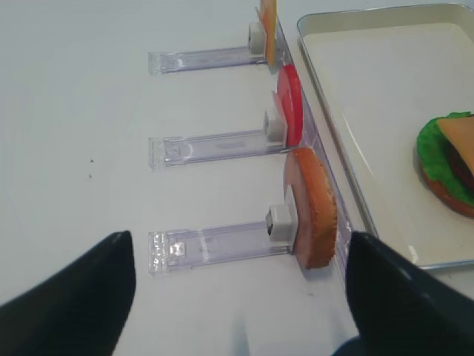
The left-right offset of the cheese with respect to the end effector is 21.3 cm to the right.
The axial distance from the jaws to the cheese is 23.4 cm.
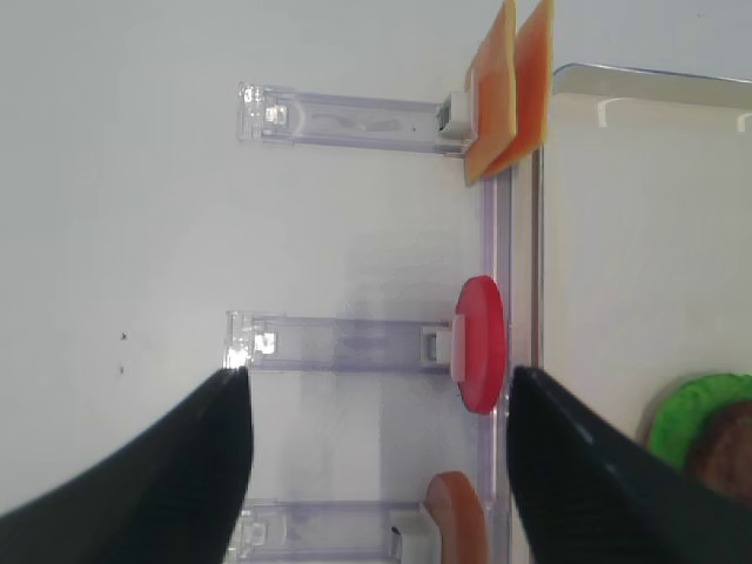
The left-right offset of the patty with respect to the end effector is 21.1 cm to the right.
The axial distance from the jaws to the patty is 18.2 cm.
